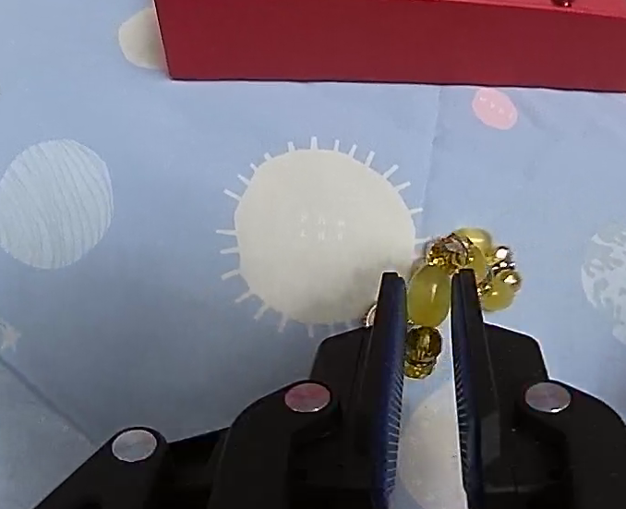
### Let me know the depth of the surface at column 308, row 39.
Around 184 mm

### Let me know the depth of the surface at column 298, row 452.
Around 79 mm

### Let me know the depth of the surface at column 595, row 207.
Around 199 mm

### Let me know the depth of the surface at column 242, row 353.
Around 174 mm

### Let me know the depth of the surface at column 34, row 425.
Around 159 mm

